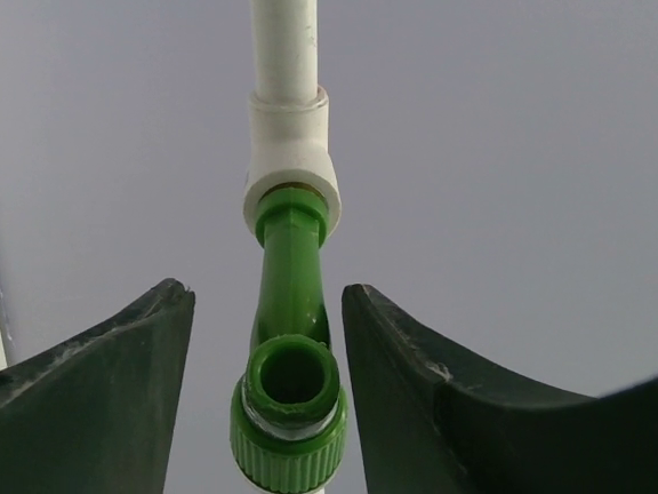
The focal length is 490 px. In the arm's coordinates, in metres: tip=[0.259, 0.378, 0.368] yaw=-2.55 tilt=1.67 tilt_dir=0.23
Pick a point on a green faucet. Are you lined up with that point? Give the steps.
Green faucet: at (288, 324)
Spot straight below the gripper: (266, 277)
Gap right in the image ≈ 0.016 m
Gap up in the image ≈ -0.016 m
Image right, in the arm's axes = (cos(yaw), sin(yaw)) = (cos(-2.55), sin(-2.55)) = (-0.830, -0.558)
Image up, in the arm's axes = (-sin(yaw), cos(yaw)) = (0.558, -0.830)
Move = gap right · image right + gap up · image up = 0.016 · (-0.830, -0.558) + (-0.016) · (0.558, -0.830) = (-0.022, 0.004) m
Goal = tip + move = (0.259, 0.378) + (-0.022, 0.004) = (0.237, 0.382) m
Distance to move = √((-0.022)² + 0.004²) = 0.022 m
Lined up (within 0.02 m)? 0.022 ≥ 0.02, so no
